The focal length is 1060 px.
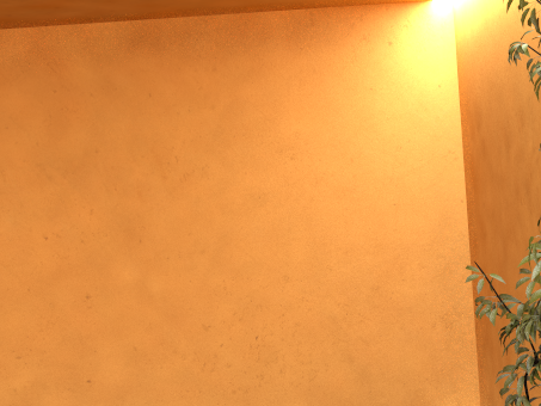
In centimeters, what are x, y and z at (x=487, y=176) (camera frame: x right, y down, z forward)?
(124, -15, 601)

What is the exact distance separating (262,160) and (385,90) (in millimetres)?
882

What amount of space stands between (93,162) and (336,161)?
4.88 ft

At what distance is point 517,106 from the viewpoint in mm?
5267

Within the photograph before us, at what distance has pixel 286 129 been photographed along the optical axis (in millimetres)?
6617

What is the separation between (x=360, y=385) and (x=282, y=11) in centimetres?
237

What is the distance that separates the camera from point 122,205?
6594 millimetres

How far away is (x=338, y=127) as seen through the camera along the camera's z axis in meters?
6.63

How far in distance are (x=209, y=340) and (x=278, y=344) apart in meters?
0.43

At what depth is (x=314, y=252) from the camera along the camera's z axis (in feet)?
21.7

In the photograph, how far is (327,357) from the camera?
663cm

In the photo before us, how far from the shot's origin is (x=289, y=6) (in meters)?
6.50

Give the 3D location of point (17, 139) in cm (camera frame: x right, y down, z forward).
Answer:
(-153, -38, 658)

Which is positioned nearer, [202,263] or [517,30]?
[517,30]

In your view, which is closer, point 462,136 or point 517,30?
point 517,30

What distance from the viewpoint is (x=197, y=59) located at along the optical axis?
6.60 metres

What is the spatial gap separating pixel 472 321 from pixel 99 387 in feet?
7.81

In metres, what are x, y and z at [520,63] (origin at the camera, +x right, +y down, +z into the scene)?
(1.22, -0.68, 5.17)

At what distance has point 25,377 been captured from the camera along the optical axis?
6.58 meters

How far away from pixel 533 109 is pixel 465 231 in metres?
1.77

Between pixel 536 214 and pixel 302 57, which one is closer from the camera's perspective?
pixel 536 214
